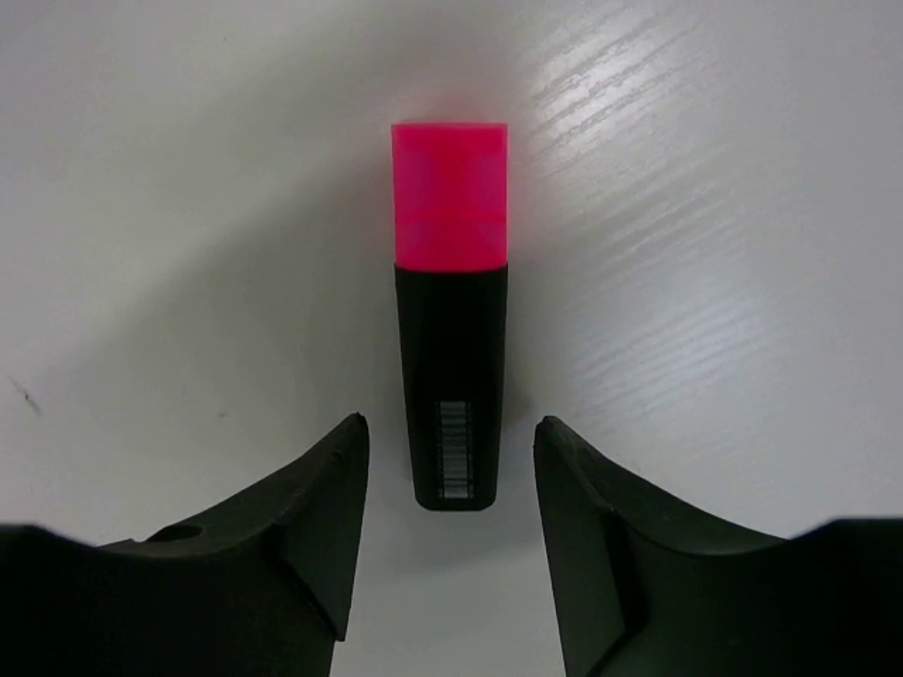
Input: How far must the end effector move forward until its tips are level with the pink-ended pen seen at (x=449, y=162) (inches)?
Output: 1.0
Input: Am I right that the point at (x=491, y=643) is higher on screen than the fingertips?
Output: no
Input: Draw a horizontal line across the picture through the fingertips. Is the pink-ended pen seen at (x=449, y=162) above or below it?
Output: above
